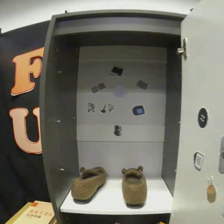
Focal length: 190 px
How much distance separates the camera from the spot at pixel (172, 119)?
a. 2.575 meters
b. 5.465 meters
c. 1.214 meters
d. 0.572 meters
d. 0.572 meters

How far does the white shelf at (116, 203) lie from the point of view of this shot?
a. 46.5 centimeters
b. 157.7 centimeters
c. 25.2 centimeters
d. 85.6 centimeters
a. 46.5 centimeters

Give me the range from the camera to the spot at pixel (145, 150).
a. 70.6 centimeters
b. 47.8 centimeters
a. 70.6 centimeters

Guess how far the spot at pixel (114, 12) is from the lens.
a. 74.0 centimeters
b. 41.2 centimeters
b. 41.2 centimeters

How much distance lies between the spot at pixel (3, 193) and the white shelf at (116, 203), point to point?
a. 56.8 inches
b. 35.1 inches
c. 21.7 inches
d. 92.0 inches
b. 35.1 inches

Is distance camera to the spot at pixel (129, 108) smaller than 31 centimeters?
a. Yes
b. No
b. No

